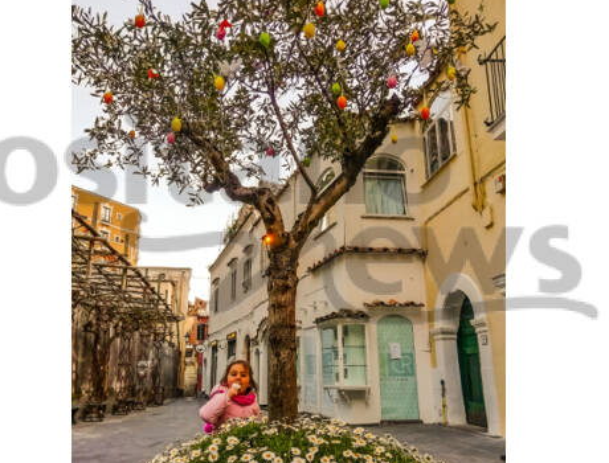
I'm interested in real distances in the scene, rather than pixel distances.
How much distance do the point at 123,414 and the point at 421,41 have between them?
315cm

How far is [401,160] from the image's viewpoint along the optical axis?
3.22 m

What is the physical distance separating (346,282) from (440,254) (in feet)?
1.94

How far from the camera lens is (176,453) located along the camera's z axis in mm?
2780

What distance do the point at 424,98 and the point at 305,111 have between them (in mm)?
809

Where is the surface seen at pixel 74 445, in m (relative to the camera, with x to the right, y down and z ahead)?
(-1.24, 1.15, 2.60)

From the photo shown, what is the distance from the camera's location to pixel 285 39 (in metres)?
3.16

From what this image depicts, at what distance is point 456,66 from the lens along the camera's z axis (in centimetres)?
336

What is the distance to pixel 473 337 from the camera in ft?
9.85

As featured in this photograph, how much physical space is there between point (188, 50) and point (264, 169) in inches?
36.3

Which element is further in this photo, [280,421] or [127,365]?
[127,365]

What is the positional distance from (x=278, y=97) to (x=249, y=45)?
0.42 m

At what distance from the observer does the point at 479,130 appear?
10.4ft

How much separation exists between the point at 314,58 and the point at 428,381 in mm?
2151

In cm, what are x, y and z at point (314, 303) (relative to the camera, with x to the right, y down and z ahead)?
(6, 44, 306)

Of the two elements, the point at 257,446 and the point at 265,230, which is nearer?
the point at 257,446

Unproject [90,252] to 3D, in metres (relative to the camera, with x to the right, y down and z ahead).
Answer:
(-1.32, 0.13, 2.95)

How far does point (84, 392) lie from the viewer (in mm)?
3122

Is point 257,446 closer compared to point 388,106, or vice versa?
point 257,446

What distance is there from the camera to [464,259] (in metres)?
3.03

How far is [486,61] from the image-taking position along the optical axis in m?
3.23
